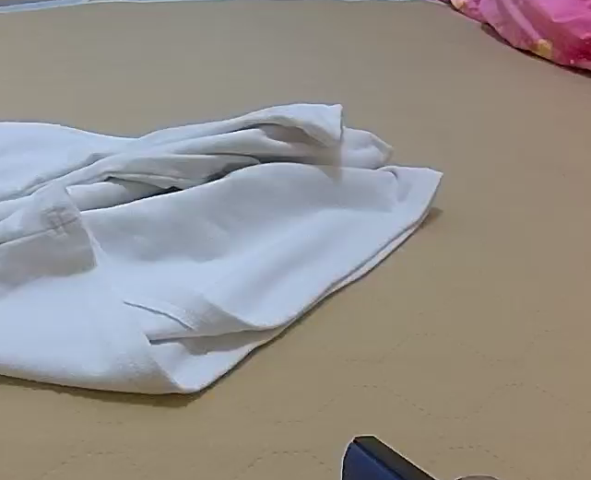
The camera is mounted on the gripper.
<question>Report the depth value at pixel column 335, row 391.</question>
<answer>35.8 centimetres.</answer>
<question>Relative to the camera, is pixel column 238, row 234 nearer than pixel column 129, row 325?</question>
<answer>No.</answer>
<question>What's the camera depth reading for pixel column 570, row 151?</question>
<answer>70.6 centimetres.</answer>
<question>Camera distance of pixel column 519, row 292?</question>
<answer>45.4 centimetres.</answer>
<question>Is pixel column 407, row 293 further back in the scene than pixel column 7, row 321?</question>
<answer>Yes.</answer>
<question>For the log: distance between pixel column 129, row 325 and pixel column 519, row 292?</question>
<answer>26.0 centimetres.</answer>
